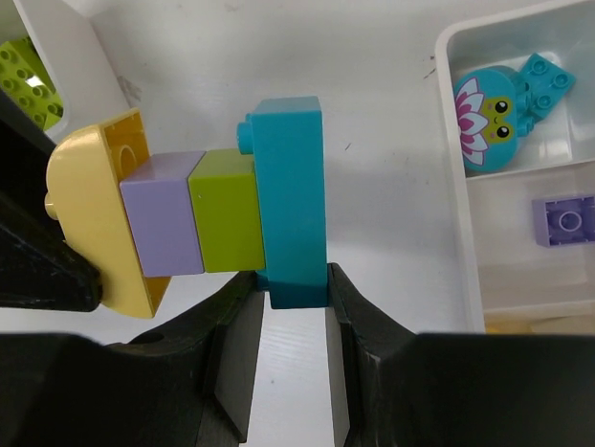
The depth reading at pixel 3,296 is 4.4 inches.
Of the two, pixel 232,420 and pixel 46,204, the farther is pixel 46,204.
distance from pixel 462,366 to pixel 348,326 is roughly 2.0 inches
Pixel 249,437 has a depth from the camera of 13.3 inches.
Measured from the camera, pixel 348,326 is 3.2 inches away.
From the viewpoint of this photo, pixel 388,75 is 11.1 inches away.
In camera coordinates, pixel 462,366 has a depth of 1.2 inches.
